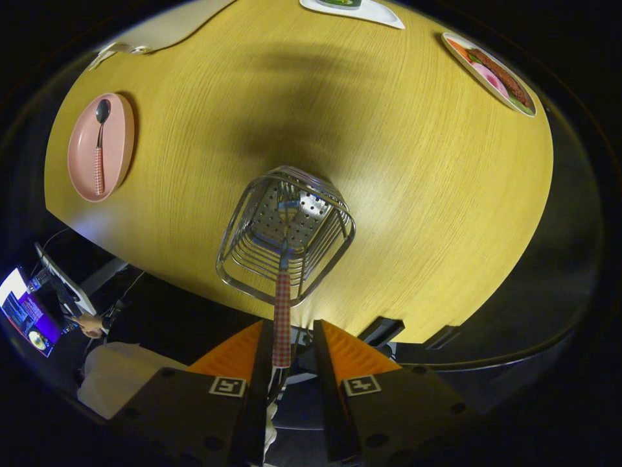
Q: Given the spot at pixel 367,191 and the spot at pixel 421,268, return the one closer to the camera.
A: I'd say the spot at pixel 367,191.
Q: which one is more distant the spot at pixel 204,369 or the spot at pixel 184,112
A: Farther: the spot at pixel 184,112
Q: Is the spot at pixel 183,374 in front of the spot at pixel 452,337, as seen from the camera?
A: yes
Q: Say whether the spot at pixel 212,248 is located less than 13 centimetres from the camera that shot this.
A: no
